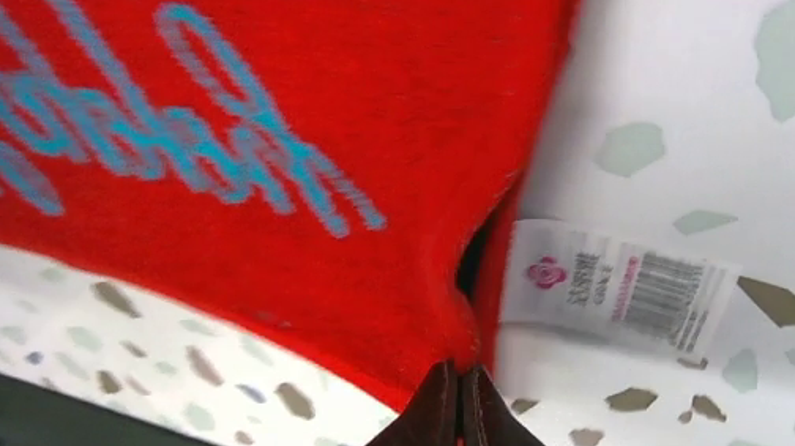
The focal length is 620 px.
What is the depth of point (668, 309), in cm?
14.2
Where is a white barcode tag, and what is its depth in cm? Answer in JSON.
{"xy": [574, 278], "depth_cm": 14.6}
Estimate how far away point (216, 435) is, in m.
0.270
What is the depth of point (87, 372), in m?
0.278
